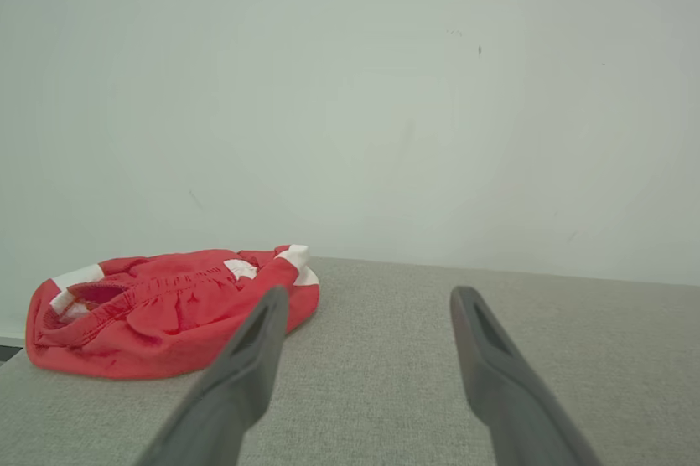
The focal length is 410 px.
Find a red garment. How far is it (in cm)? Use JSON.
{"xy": [134, 318], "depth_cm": 30.2}
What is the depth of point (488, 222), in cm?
62.4
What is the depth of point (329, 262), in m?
0.49
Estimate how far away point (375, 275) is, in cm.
44.8
